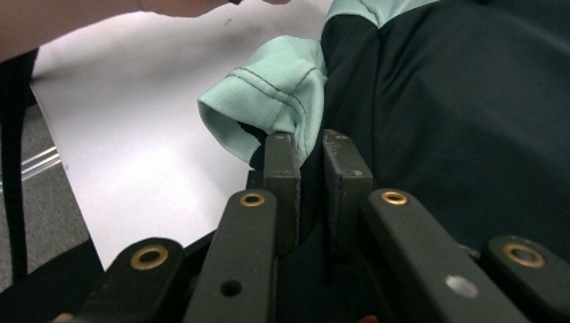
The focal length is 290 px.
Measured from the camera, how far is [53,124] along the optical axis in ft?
0.560

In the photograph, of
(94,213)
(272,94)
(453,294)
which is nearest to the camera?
(453,294)

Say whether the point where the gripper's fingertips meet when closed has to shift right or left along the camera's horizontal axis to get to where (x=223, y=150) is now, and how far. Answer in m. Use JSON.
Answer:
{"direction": "left", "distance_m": 0.040}

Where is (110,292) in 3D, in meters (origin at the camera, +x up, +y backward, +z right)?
(-0.023, -0.052, -0.031)

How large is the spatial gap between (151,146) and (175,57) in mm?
75

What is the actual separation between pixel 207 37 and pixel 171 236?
145 millimetres

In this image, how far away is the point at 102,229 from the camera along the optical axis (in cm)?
13.0

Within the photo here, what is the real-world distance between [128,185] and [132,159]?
0.051 feet

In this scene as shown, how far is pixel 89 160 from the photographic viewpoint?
0.501 feet

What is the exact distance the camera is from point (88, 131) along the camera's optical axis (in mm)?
165

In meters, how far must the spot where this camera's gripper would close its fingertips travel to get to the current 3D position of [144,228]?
0.075

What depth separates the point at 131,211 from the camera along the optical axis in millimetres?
133

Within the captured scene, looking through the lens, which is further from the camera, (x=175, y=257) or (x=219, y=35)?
(x=219, y=35)

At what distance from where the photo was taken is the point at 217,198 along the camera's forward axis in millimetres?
135

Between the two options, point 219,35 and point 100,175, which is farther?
point 219,35

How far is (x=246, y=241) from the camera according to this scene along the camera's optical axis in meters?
0.061

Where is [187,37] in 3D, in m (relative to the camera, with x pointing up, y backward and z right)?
(0.090, -0.208, -0.069)

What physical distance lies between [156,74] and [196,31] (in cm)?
4.9

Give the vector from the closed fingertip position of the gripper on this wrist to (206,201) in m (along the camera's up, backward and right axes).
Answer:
(-0.010, -0.023, -0.045)

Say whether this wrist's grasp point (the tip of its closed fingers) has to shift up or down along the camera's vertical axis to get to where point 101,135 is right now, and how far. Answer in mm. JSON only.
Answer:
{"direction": "up", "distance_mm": 23}

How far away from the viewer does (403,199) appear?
0.074 metres

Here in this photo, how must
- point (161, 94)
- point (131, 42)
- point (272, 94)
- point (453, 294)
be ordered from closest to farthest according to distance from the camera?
1. point (453, 294)
2. point (272, 94)
3. point (161, 94)
4. point (131, 42)

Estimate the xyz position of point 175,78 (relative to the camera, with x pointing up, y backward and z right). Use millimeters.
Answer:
(53, -184, -69)

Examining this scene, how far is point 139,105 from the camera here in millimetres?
173

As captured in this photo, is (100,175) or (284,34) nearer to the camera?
(100,175)

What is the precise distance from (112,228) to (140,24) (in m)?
0.167

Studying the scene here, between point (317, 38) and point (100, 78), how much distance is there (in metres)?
0.146
